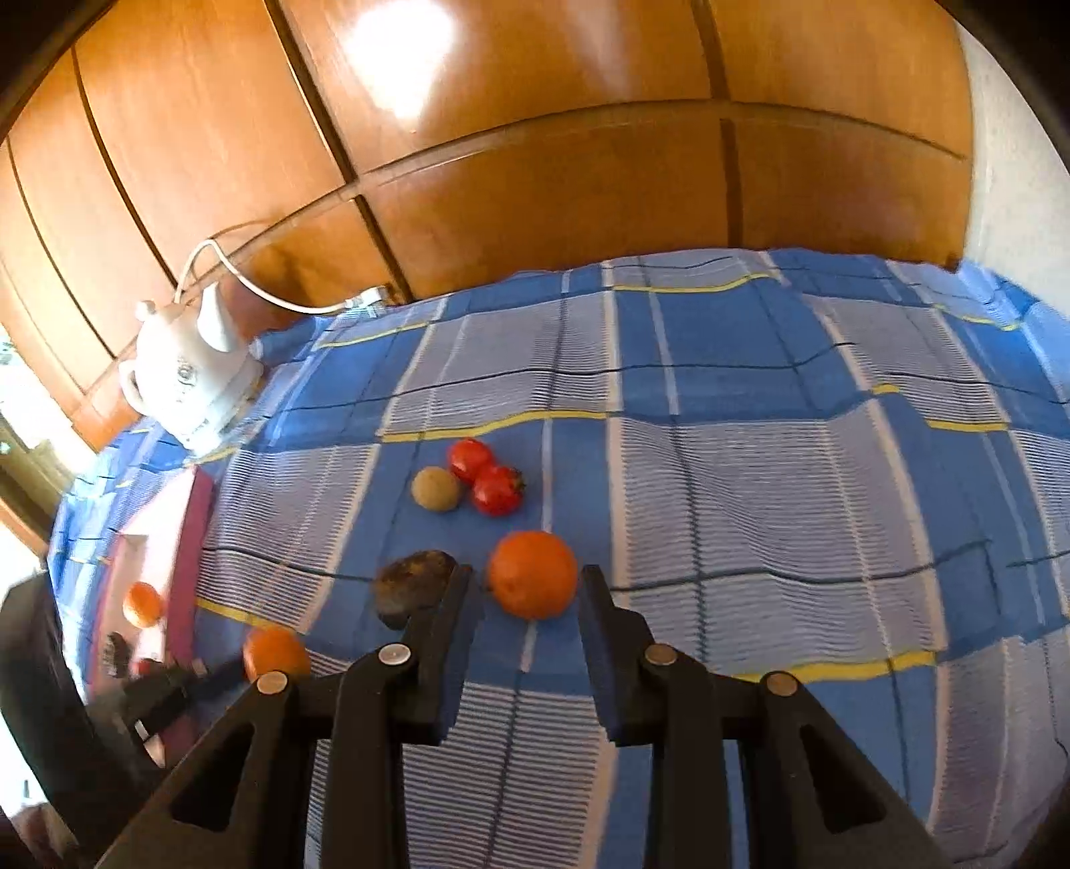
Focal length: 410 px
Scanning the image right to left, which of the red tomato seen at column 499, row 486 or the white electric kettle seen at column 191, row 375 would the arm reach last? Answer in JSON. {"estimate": "the white electric kettle"}
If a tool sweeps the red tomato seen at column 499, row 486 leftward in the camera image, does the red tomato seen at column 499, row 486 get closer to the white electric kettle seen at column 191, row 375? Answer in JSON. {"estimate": "yes"}
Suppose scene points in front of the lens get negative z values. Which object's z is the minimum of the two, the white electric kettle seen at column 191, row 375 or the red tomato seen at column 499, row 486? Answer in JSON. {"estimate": "the white electric kettle"}
